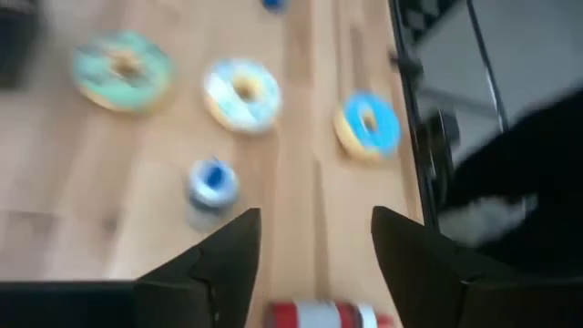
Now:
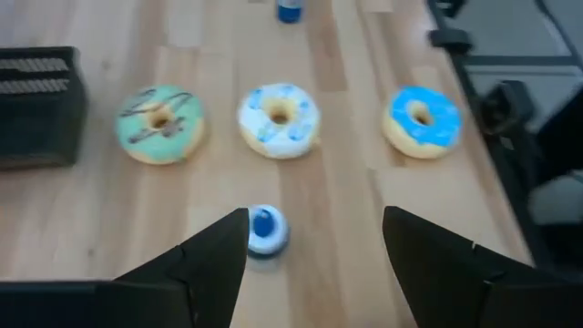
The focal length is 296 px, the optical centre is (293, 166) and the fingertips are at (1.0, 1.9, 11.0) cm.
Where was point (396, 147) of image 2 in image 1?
[344, 146]
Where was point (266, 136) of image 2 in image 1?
[231, 109]
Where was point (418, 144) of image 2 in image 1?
[363, 147]
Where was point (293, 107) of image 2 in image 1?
[260, 88]
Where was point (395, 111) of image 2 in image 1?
[349, 114]
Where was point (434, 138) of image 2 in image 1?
[377, 145]
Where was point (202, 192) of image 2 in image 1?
[155, 147]
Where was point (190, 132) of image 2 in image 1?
[155, 88]
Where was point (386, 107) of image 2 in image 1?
[342, 108]
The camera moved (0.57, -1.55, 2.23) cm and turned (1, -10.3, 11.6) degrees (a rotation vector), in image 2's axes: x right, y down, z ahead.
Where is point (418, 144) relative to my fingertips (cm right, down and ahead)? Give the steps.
Match in image 1: (363, 147)
Lens distortion: small, but the shift is too small to rely on once the turn is undone
Depth ≈ 29.6 cm
Right of the camera = (x - centre x) × depth / focal length = (418 - 293) × 29.6 / 296 = 12.5 cm
Down from the camera = (y - centre y) × depth / focal length = (144 - 166) × 29.6 / 296 = -2.2 cm
From the fingertips = (right, down, depth) - fingertips = (12.5, -2.2, 29.6) - (1.0, 1.9, 11.0) = (11.5, -4.1, 18.6) cm
Would the fingertips close on that exact spot? no
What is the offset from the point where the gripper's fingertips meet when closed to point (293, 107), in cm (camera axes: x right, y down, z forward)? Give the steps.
Match in image 1: (260, 88)
Lens distortion: small
With the camera's turn undone = (260, 88) rotated by (-1, 10.3, -11.6) degrees = (299, 97)
Shift in y = 97 - 107 = -10 px
Pixels from centre = 97 - 166 = -69 px
Depth = (focal length × move down - pixels from centre × move ahead) / shift = (296 × (-1.55) - (-69) × 2.23) / (-10) = (-458.8 - (-153.87)) / (-10) = -304.93 / (-10) = 30.5 cm
Right of the camera = (x - centre x) × depth / focal length = (293 - 293) × 30.5 / 296 = 0.0 cm
Down from the camera = (y - centre y) × depth / focal length = (107 - 166) × 30.5 / 296 = -6.1 cm
From the fingertips = (right, down, depth) - fingertips = (0.0, -6.1, 30.5) - (1.0, 1.9, 11.0) = (-1.0, -8.0, 19.5) cm
Would the fingertips close on that exact spot? no
